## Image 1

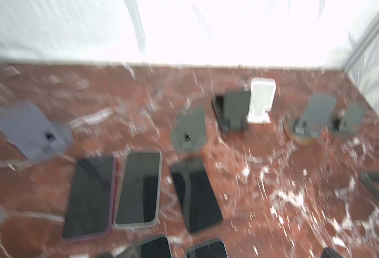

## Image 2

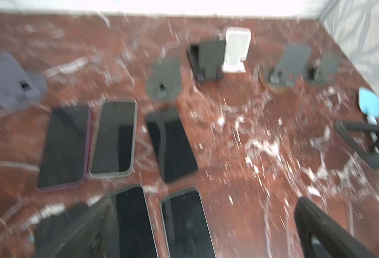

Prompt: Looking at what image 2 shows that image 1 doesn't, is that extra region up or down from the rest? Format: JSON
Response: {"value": "down"}

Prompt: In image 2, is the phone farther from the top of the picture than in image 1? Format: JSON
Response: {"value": "no"}

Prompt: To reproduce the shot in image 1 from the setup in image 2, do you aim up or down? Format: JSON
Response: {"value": "up"}

